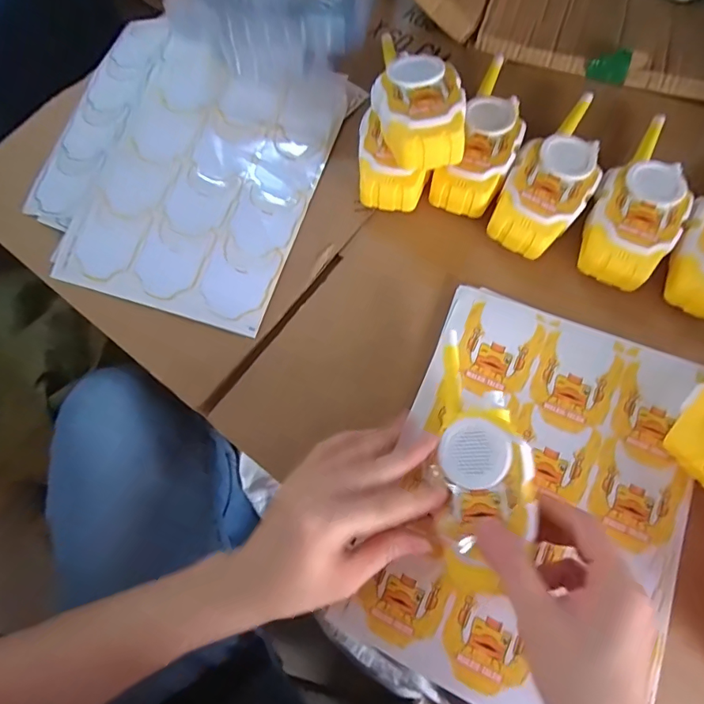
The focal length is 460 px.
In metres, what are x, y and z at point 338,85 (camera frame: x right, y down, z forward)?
(-0.013, -0.253, 0.434)

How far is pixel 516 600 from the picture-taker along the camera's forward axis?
251mm

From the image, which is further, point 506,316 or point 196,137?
point 196,137

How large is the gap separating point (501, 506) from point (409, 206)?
244 mm

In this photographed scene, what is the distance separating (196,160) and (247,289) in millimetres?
138

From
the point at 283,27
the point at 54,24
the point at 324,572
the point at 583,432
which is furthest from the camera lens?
the point at 54,24

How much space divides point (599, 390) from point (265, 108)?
14.89 inches

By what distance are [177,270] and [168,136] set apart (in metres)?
0.14

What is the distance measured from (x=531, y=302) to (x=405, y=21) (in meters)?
0.34

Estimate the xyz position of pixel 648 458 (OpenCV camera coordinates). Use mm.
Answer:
(211, 76, 326)

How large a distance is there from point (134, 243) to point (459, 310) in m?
0.28

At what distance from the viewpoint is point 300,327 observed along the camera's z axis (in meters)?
0.38

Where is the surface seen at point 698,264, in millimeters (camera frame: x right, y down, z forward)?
(255, -64, 336)

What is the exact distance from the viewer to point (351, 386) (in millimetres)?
362

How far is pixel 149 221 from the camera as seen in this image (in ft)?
1.31

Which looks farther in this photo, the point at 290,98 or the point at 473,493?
the point at 290,98

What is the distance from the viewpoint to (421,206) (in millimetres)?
396

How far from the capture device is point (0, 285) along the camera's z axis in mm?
763

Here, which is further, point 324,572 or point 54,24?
point 54,24

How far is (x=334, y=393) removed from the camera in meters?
0.36

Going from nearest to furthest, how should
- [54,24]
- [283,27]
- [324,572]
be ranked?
1. [324,572]
2. [283,27]
3. [54,24]

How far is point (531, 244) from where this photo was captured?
0.36 m

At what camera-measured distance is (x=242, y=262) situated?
1.268 ft
